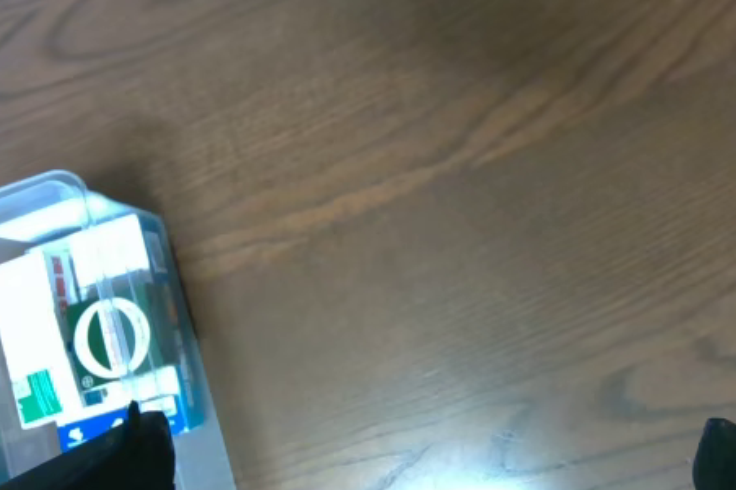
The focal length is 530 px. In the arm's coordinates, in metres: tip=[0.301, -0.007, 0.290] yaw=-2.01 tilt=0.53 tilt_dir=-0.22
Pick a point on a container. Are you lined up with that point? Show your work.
Container: pixel (41, 209)
Spot straight below the gripper: (486, 347)
Gap right in the image ≈ -0.314 m
Gap up in the image ≈ 0.097 m
Image right, in the arm's axes = (cos(yaw), sin(yaw)) = (cos(-2.01), sin(-2.01)) = (-0.425, -0.905)
Image up, in the arm's axes = (-sin(yaw), cos(yaw)) = (0.905, -0.425)
Move = gap right · image right + gap up · image up = -0.314 · (-0.425, -0.905) + 0.097 · (0.905, -0.425) = (0.221, 0.243) m
New position = tip + move = (0.301, -0.007) + (0.221, 0.243) = (0.522, 0.236) m
Distance to move = √(0.221² + 0.243²) = 0.328 m
Lined up (within 0.02 m)? 0.328 ≥ 0.02, so no
